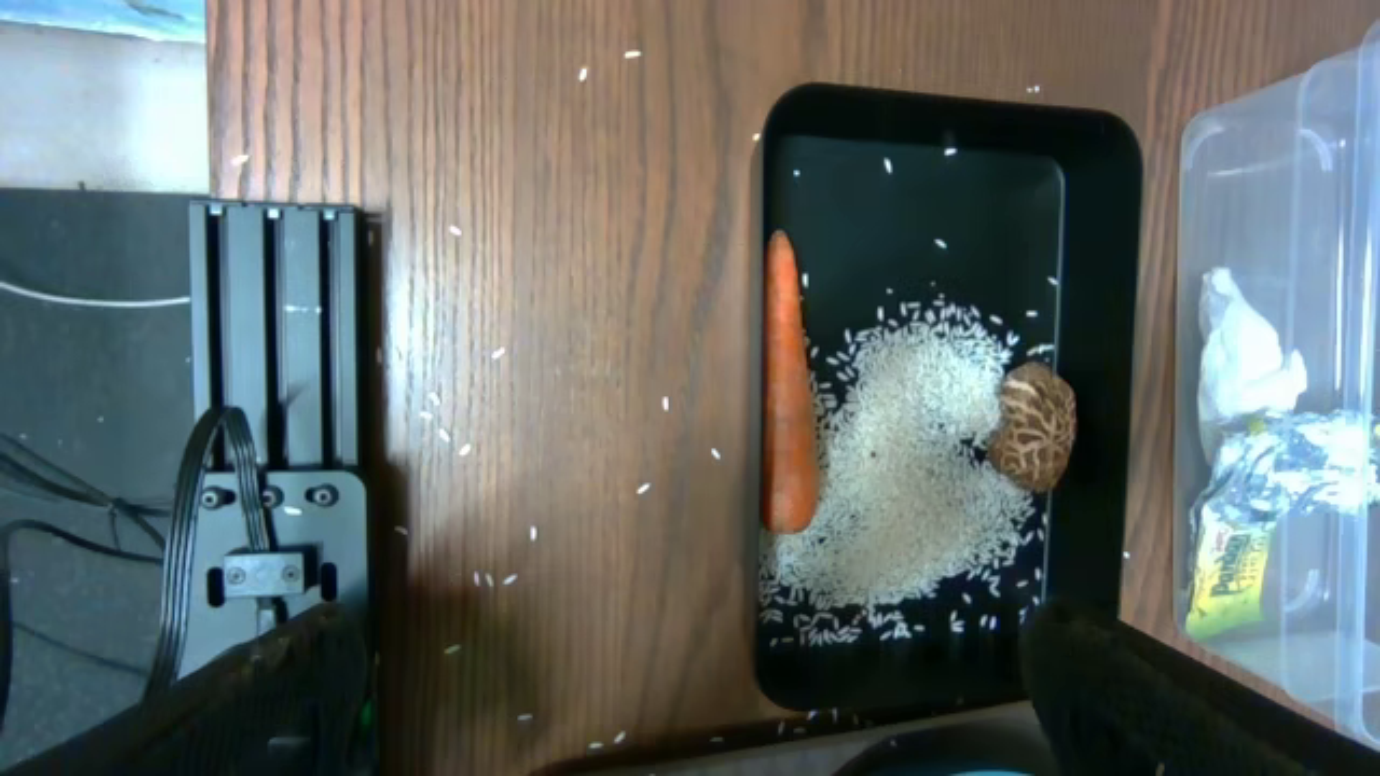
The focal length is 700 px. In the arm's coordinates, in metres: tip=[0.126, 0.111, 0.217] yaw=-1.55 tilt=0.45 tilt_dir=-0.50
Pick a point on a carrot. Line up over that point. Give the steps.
Carrot: at (792, 464)
Spot straight below the gripper: (577, 429)
Offset right in the picture ≈ 0.092 m
Offset up in the picture ≈ -0.014 m
Picture right, in the arm's axes = (cos(yaw), sin(yaw)) = (cos(-1.55), sin(-1.55)) = (0.021, -1.000)
Picture up, in the arm's axes = (-sin(yaw), cos(yaw)) = (1.000, 0.021)
Move = offset right * picture right + offset up * picture up = 0.092 * (0.021, -1.000) + (-0.014) * (1.000, 0.021) = (-0.012, -0.092) m
New position = tip + move = (0.126, 0.111) + (-0.012, -0.092) = (0.114, 0.019) m
Length of the move = sqrt((-0.012)^2 + (-0.092)^2) = 0.093 m
Lined up before the move (within 0.02 m)? 0.093 >= 0.02, so no
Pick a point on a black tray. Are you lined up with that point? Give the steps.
Black tray: at (1027, 197)
Spot straight below the gripper: (577, 429)
Offset right in the picture ≈ 0.225 m
Offset up in the picture ≈ 0.115 m
Picture right, in the arm's axes = (cos(yaw), sin(yaw)) = (cos(-1.55), sin(-1.55)) = (0.021, -1.000)
Picture up, in the arm's axes = (-sin(yaw), cos(yaw)) = (1.000, 0.021)
Move = offset right * picture right + offset up * picture up = 0.225 * (0.021, -1.000) + 0.115 * (1.000, 0.021) = (0.120, -0.223) m
New position = tip + move = (0.126, 0.111) + (0.120, -0.223) = (0.246, -0.112) m
Length of the move = sqrt(0.120^2 + (-0.223)^2) = 0.253 m
Lined up (within 0.02 m)? 0.253 >= 0.02, so no
